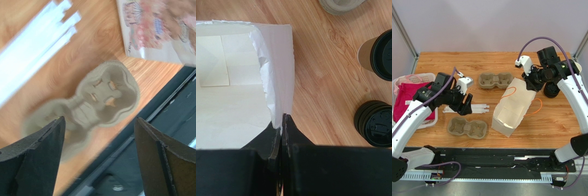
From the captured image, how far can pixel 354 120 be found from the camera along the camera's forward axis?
1.342 ft

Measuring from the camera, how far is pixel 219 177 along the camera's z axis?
3.0cm

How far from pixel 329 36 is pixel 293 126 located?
1.024ft

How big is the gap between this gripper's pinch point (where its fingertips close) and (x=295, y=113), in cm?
26.4

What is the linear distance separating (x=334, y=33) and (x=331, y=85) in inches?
4.46

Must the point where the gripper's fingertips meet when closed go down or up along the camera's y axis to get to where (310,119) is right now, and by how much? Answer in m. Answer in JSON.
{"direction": "down", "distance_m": 0.034}

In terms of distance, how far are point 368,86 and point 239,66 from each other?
0.944ft

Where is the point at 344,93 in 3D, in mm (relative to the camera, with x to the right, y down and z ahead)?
(115, -10, 412)

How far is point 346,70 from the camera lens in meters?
0.40

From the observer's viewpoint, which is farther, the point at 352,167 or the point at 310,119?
the point at 310,119

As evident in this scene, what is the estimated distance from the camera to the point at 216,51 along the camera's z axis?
335 millimetres

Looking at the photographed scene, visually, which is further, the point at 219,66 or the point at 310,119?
the point at 310,119

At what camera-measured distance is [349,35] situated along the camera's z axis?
380 millimetres

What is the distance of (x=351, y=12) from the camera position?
0.37 m

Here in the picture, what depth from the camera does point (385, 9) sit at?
0.37 m

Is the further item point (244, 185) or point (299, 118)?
point (299, 118)

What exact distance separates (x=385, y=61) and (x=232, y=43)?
27.6cm

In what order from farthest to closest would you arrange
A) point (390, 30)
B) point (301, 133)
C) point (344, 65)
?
point (344, 65) > point (390, 30) > point (301, 133)

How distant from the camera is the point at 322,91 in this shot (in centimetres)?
40.6

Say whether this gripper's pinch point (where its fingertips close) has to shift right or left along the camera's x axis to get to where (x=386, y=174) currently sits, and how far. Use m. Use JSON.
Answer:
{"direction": "right", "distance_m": 0.027}

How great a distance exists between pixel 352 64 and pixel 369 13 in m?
0.11

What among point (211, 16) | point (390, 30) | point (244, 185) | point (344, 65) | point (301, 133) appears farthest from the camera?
point (344, 65)

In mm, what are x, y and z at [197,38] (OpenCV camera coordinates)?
(-186, -114, 323)

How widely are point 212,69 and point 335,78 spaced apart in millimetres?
264

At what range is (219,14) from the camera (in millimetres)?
343

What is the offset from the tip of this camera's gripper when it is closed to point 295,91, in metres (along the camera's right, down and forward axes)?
(0.014, -0.031, 0.249)

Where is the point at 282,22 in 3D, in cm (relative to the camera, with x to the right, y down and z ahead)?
(-2.5, -15.6, 35.9)
